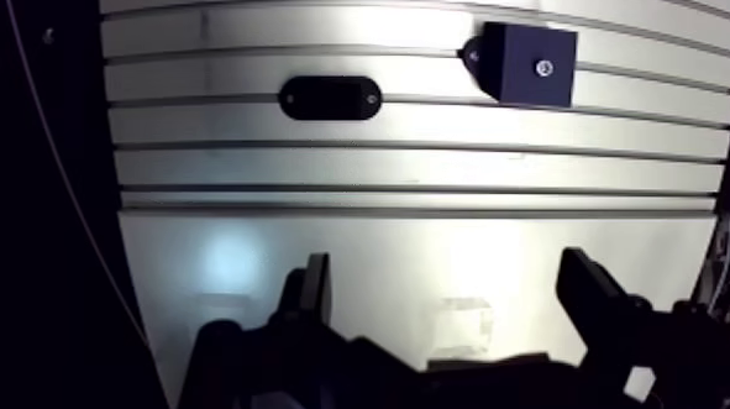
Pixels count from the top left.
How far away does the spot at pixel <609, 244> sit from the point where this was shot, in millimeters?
550 mm
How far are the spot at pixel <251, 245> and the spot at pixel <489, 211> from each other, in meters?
0.28 m
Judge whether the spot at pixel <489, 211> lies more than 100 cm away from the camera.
No
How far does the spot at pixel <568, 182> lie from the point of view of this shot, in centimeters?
53 cm
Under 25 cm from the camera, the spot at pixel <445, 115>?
No
